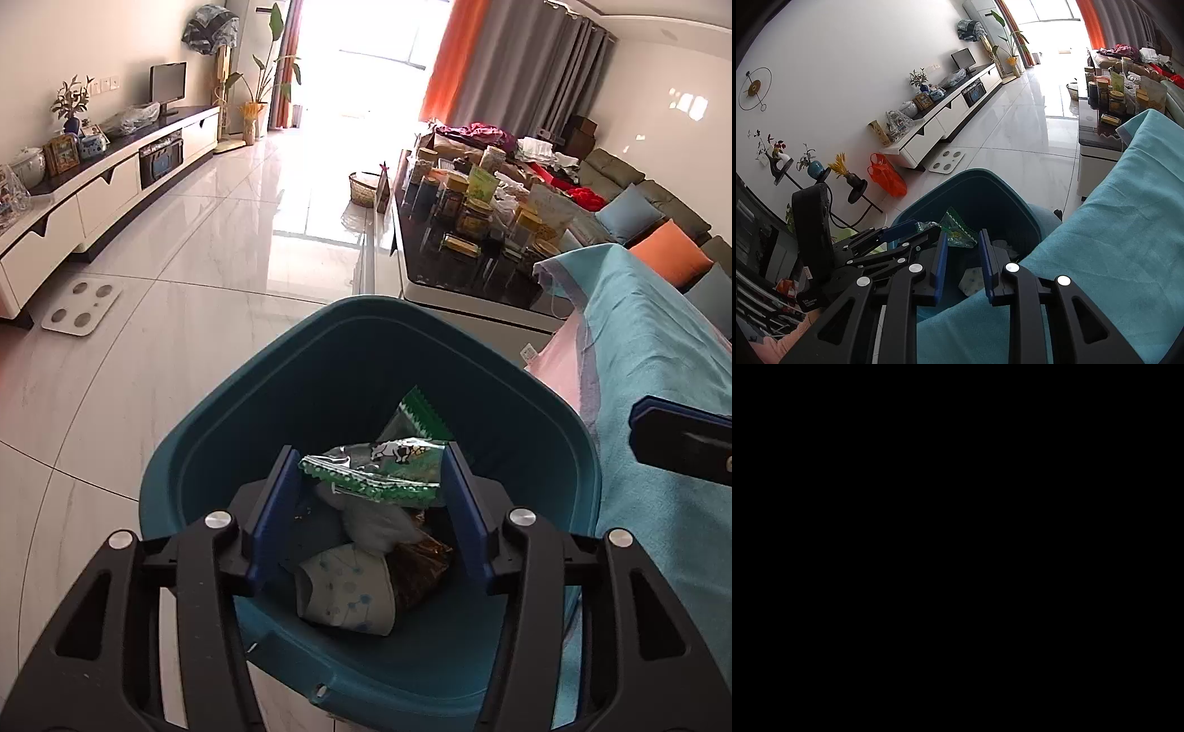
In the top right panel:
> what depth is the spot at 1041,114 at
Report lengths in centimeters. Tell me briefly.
Along the camera's viewing axis, the spot at 1041,114 is 144.2cm out.
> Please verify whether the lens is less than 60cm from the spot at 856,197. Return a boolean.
false
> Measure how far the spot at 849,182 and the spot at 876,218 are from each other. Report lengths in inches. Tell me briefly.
The direct distance between the spot at 849,182 and the spot at 876,218 works out to 18.3in.
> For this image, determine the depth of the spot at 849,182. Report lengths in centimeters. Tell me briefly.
From where the picture was taken, the spot at 849,182 is about 118.8cm away.
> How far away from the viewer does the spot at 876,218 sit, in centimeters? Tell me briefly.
The spot at 876,218 has a depth from the camera of 150.0cm.
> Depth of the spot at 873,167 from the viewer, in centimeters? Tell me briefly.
From the lens, the spot at 873,167 is about 131.8cm away.
